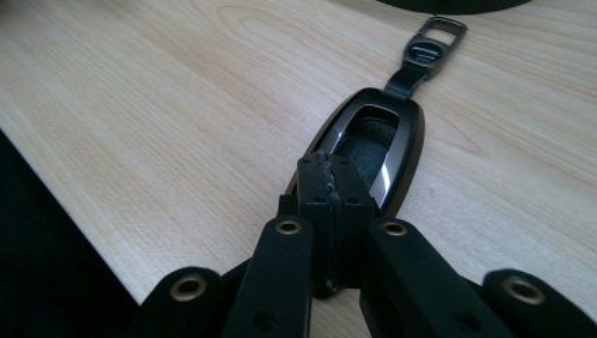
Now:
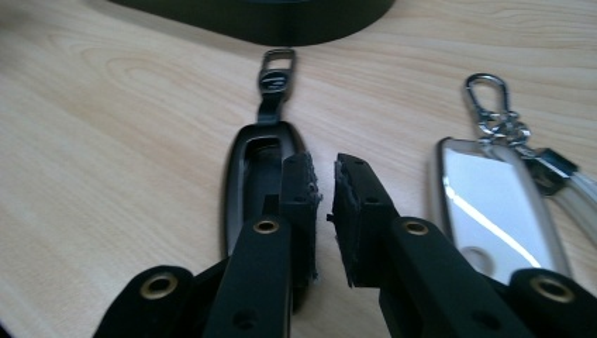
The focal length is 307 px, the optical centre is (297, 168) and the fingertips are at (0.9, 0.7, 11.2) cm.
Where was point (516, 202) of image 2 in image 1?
out of view
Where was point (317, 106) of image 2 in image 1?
[474, 89]
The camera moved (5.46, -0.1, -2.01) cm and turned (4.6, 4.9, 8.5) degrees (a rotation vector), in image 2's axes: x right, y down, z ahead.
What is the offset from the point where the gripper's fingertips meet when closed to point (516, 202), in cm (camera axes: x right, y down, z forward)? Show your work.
Same point in image 1: out of view, so can't triangulate
Estimated depth: about 12.0 cm
Right of the camera = (x - centre x) * depth / focal length = (516 - 297) * 12.0 / 307 = 8.6 cm
Down from the camera = (y - centre y) * depth / focal length = (202 - 168) * 12.0 / 307 = 1.3 cm
From the fingertips = (right, down, depth) - fingertips = (8.6, 1.3, 12.0) - (0.9, 0.7, 11.2) = (7.7, 0.6, 0.8) cm
Would closing now pinch that exact spot? no
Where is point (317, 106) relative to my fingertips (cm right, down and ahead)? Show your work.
Same point in image 1: (474, 89)
Lens distortion: small
With the camera's turn undone = (474, 89) rotated by (-4.6, -4.9, -8.5) degrees = (427, 96)
Parallax in x = 427 - 317 = 110 px
Pixels from centre = 427 - 297 = 130 px
Depth = (focal length * move right - pixels from centre * move ahead) / parallax = (307 * 5.46 - 130 * (-2.01)) / 110 = (1676.22 - (-261.3)) / 110 = 1937.52 / 110 = 17.6 cm
Right of the camera = (x - centre x) * depth / focal length = (317 - 297) * 17.6 / 307 = 1.1 cm
Down from the camera = (y - centre y) * depth / focal length = (106 - 168) * 17.6 / 307 = -3.6 cm
From the fingertips = (right, down, depth) - fingertips = (1.1, -3.6, 17.6) - (0.9, 0.7, 11.2) = (0.2, -4.3, 6.4) cm
Would closing now pinch that exact spot? no
